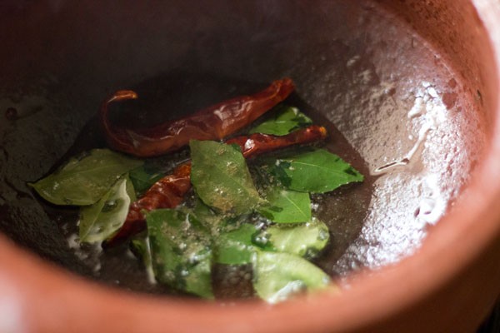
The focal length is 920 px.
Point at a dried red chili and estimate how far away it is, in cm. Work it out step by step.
Position in the image: (182, 176)
Endpoints: (103, 245), (322, 126)
Span in pixels = sqrt((322 - 103)^2 + (245 - 126)^2) = 249 px
True span ≈ 8.0 cm
Distance = focal length * true span / span in pixels = 920 * 8.0 / 249 = 29.6 cm
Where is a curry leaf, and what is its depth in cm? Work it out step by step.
Position in the image: (85, 178)
Endpoints: (40, 195), (141, 161)
Span in pixels = sqrt((141 - 40)^2 + (195 - 161)^2) = 107 px
True span ≈ 3.5 cm
Distance = focal length * true span / span in pixels = 920 * 3.5 / 107 = 30.1 cm
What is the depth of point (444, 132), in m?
0.30
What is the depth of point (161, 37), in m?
0.33
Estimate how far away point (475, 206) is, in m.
0.23
